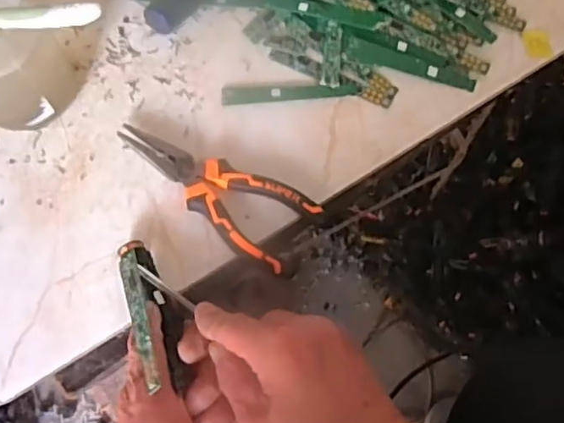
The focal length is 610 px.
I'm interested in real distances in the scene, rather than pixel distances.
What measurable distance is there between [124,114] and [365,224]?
482 millimetres

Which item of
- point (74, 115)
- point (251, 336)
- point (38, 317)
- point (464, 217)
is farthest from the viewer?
point (464, 217)

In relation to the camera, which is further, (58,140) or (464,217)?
(464,217)

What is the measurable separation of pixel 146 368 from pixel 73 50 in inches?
9.93

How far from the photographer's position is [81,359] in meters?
0.404

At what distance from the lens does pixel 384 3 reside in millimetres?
465

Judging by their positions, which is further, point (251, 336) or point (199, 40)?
point (199, 40)

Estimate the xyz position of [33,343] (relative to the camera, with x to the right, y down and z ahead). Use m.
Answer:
(-0.159, 0.085, 0.393)

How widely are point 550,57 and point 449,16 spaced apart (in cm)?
8.4

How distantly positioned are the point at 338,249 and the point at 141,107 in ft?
1.536

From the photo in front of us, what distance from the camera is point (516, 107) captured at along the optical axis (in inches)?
34.35

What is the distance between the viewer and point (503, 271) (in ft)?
2.569

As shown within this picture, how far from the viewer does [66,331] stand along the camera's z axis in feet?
1.301

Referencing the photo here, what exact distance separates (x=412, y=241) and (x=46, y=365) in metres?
0.573

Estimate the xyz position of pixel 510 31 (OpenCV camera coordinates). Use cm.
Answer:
(17.6, -13.9, 46.8)

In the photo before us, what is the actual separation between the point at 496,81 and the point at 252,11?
0.192m

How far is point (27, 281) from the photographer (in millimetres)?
406

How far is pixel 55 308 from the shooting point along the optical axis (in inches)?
15.76

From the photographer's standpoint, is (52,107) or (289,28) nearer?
(52,107)

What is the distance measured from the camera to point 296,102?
44.9cm

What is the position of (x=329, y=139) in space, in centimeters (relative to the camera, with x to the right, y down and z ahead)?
(3.4, -5.2, 44.2)

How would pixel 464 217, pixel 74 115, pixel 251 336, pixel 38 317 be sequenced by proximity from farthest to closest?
pixel 464 217 > pixel 74 115 > pixel 38 317 > pixel 251 336

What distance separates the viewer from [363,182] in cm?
43.9
